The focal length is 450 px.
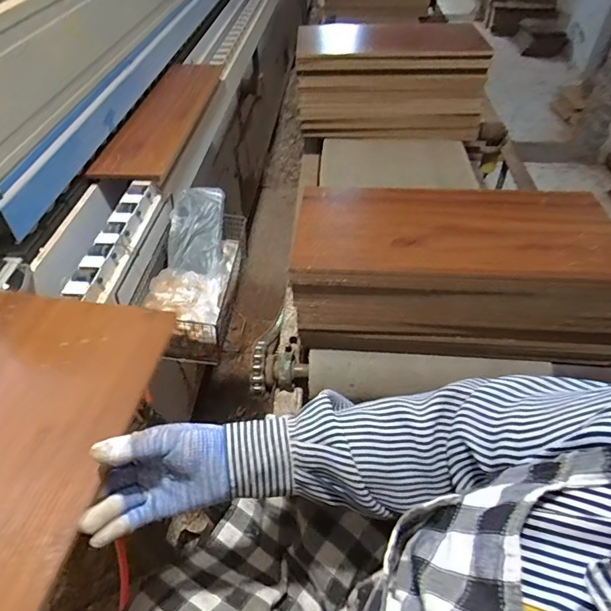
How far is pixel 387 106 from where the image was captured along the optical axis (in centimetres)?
135.9

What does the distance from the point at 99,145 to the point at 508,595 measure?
83.2cm

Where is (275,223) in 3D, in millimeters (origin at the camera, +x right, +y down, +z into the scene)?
(-146, -393, 2156)

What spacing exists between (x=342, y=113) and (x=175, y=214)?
2.604 feet

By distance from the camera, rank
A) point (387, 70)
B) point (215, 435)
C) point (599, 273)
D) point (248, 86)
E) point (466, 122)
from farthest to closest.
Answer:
1. point (248, 86)
2. point (466, 122)
3. point (387, 70)
4. point (599, 273)
5. point (215, 435)

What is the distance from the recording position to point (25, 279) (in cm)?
58.5

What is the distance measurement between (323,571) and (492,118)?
143.5cm

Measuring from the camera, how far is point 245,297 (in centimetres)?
189.9

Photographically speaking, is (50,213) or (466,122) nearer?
(50,213)

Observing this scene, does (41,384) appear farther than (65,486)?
Yes

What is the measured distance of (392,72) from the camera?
51.03 inches

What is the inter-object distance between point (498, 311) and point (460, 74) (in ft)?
3.12

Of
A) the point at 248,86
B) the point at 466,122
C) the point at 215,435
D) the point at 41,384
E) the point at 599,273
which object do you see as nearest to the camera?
the point at 215,435

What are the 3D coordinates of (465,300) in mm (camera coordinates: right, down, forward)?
(240, -8, 673)

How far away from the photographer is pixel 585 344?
713 millimetres

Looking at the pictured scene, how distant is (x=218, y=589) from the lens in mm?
516

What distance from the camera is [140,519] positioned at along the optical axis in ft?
1.31

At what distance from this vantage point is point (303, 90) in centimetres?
131.1

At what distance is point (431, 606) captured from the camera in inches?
10.49

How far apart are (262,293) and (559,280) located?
1.39m

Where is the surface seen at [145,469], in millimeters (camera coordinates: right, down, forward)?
(-146, 149, 409)

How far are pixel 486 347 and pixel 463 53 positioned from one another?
985 millimetres
